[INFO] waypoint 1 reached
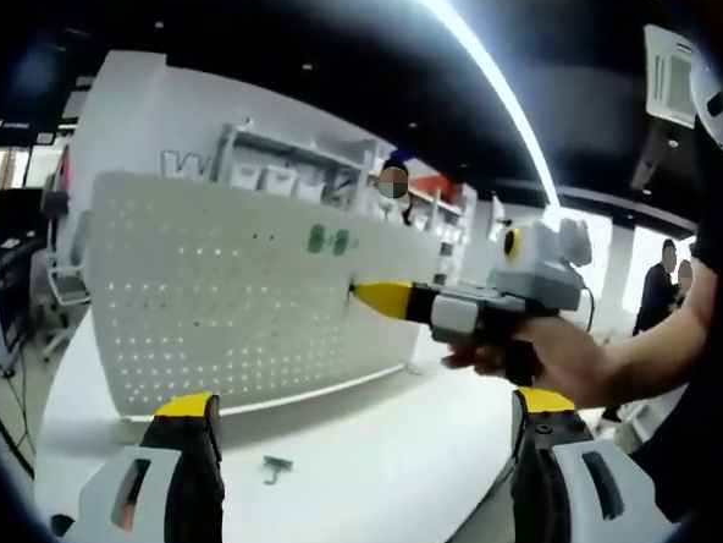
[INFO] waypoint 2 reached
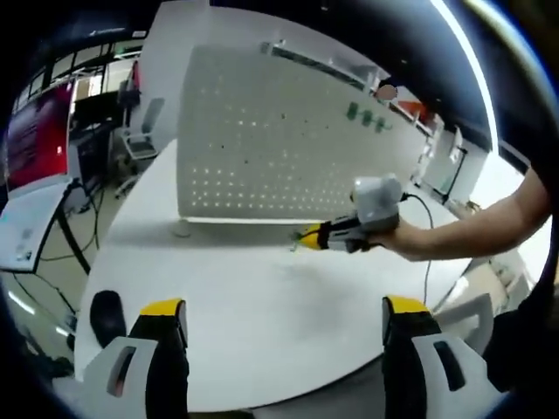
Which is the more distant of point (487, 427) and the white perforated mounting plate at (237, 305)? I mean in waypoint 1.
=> point (487, 427)
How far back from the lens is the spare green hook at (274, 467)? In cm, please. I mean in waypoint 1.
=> around 28.0 cm
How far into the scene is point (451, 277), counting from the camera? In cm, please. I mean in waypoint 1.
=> around 467.4 cm
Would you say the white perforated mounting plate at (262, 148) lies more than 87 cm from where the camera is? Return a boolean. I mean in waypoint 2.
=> false
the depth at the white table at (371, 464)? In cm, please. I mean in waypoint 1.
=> around 32.8 cm
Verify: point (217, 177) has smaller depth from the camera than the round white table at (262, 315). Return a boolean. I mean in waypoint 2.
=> false
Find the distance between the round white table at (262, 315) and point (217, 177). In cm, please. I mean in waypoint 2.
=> around 27.1 cm
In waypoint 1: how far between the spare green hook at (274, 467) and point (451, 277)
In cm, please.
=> around 475.4 cm
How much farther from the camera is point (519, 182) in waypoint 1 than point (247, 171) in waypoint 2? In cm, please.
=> 369.5 cm
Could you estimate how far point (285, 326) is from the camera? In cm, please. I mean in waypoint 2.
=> around 25.3 cm
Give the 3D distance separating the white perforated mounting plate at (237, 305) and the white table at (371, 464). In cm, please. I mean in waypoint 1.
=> around 32.1 cm
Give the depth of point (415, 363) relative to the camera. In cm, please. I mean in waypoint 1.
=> around 71.4 cm
